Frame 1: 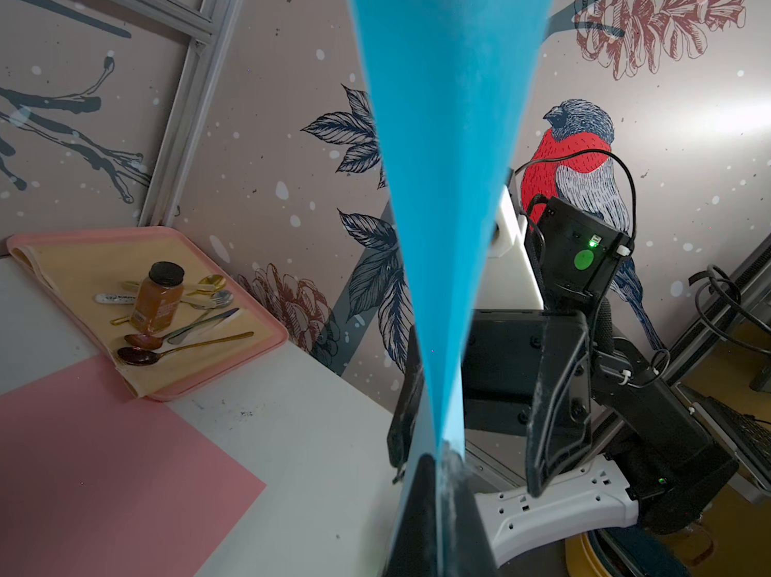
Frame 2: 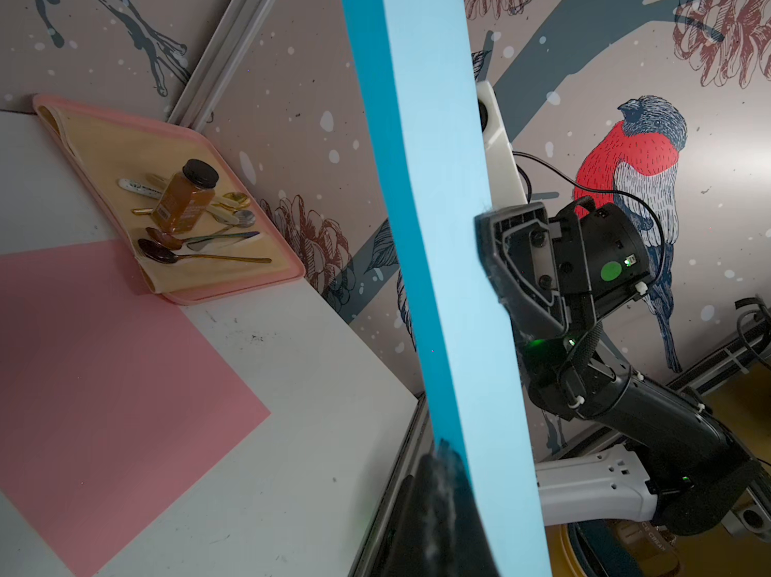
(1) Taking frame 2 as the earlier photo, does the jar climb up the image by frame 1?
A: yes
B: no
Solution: B: no
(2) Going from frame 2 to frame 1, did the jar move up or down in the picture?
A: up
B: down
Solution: B: down
